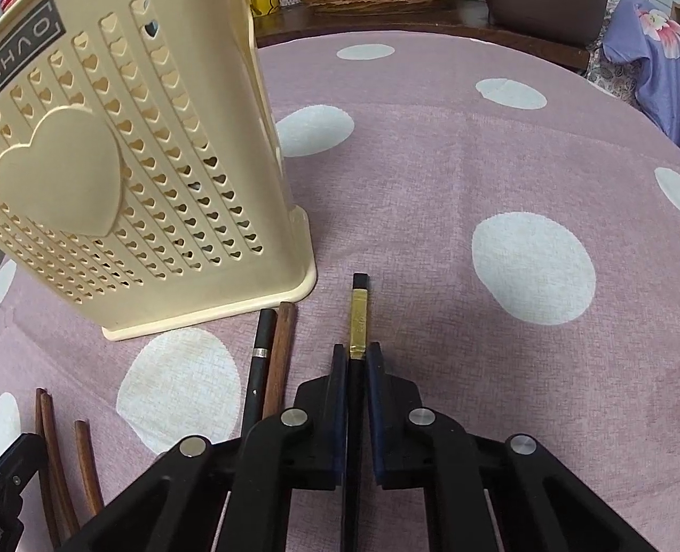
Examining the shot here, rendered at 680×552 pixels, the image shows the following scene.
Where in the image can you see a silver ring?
[261, 353]

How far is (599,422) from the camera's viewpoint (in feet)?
0.306

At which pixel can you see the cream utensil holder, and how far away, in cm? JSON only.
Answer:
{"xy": [104, 151], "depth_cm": 6.9}

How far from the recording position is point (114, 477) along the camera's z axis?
109 mm

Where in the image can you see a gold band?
(358,324)

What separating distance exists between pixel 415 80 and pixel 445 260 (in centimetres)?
21.0

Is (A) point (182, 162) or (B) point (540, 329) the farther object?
(B) point (540, 329)

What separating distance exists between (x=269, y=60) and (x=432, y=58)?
0.212 metres

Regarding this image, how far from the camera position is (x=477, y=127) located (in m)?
0.208

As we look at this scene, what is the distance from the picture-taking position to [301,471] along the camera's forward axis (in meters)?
0.062

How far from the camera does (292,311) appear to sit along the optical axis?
0.142 meters

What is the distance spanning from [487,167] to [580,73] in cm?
45.8

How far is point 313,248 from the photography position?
0.540 feet

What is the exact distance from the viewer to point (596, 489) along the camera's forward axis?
0.255 feet

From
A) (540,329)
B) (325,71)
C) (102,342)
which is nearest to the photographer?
(540,329)

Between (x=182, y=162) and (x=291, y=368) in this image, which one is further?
(x=291, y=368)

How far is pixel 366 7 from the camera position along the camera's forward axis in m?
0.439

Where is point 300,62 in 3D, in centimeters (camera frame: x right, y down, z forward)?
(-5.0, -25.7, 33.5)

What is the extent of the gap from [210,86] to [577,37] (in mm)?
584

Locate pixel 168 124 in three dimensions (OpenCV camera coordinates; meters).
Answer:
(-0.045, -0.039, 0.070)
